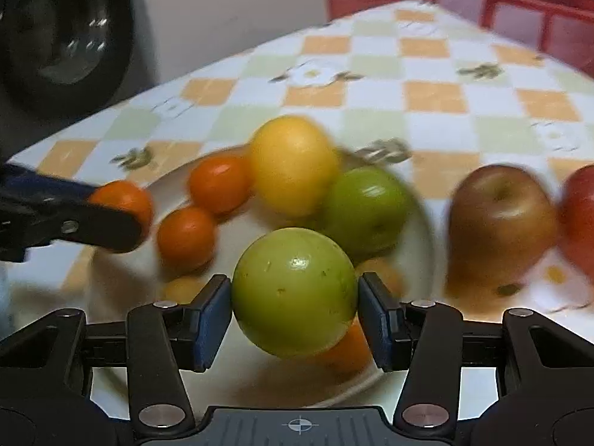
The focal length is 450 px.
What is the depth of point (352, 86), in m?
0.414
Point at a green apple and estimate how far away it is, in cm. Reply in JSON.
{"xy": [294, 290], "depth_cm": 12.7}
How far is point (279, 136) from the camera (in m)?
0.267
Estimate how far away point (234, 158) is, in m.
0.288
